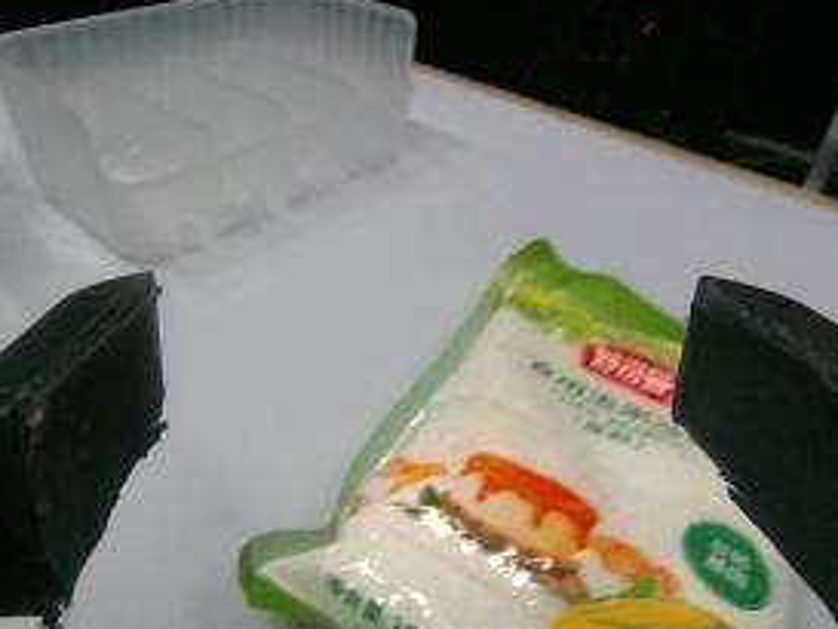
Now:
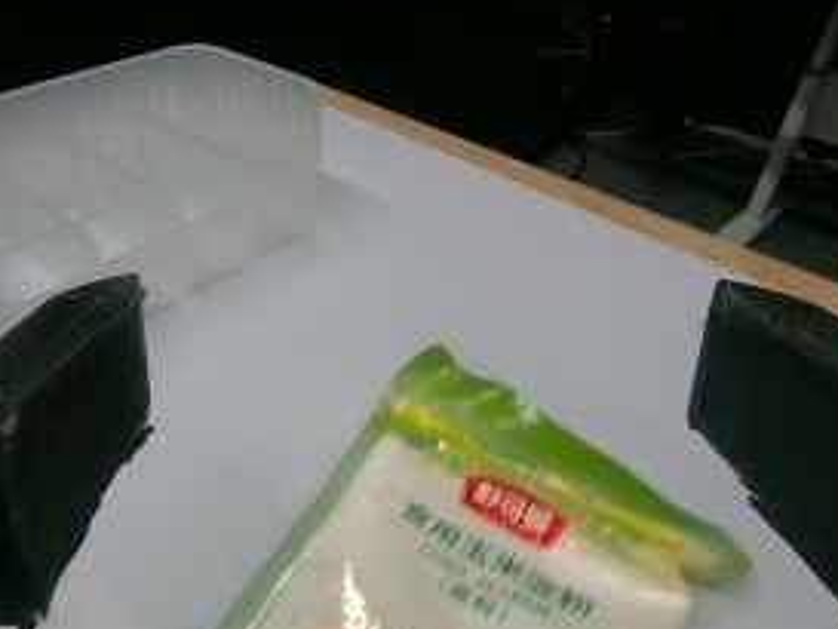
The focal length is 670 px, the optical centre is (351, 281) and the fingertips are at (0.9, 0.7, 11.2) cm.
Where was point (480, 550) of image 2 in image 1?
[606, 400]
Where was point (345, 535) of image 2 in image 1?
[480, 376]
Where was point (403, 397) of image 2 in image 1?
[515, 279]
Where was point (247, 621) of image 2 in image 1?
[394, 438]
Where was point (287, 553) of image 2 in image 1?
[424, 391]
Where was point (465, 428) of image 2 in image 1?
[578, 306]
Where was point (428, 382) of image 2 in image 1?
[537, 270]
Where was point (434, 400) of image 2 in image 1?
[544, 285]
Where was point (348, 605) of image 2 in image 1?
[495, 427]
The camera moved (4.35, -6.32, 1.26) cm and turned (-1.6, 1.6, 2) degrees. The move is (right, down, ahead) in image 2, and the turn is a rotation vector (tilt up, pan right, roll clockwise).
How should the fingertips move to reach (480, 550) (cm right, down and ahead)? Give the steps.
In image 1: (606, 400)
Lens distortion: small
With the camera's turn undone = (606, 400) rotated by (1.6, -1.6, -2) degrees = (587, 371)
Disparity in y = 371 - 550 = -179 px
Pixels from centre = 371 - 281 = 90 px
Depth = (focal length * move down - pixels from centre * move ahead) / disparity = (670 * (-6.32) - 90 * 1.26) / (-179) = (-4234.4 - 113.4) / (-179) = -4347.8 / (-179) = 24.3 cm
Right of the camera = (x - centre x) * depth / focal length = (480 - 351) * 24.3 / 670 = 4.7 cm
Down from the camera = (y - centre y) * depth / focal length = (550 - 281) * 24.3 / 670 = 9.8 cm
From the fingertips = (right, down, depth) - fingertips = (4.7, 9.8, 24.3) - (0.9, 0.7, 11.2) = (3.8, 9.1, 13.1) cm
Between the fingers? no
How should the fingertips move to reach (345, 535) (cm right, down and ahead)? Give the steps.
In image 1: (480, 376)
Lens distortion: small
With the camera's turn undone = (480, 376) rotated by (1.6, -1.6, -2) degrees = (463, 352)
Disparity in y = 352 - 535 = -183 px
Pixels from centre = 352 - 281 = 71 px
Depth = (focal length * move down - pixels from centre * move ahead) / disparity = (670 * (-6.32) - 71 * 1.26) / (-183) = (-4234.4 - 89.46) / (-183) = -4323.86 / (-183) = 23.6 cm
Right of the camera = (x - centre x) * depth / focal length = (345 - 351) * 23.6 / 670 = -0.2 cm
Down from the camera = (y - centre y) * depth / focal length = (535 - 281) * 23.6 / 670 = 8.9 cm
From the fingertips = (right, down, depth) - fingertips = (-0.2, 8.9, 23.6) - (0.9, 0.7, 11.2) = (-1.1, 8.2, 12.4) cm
Between the fingers? no
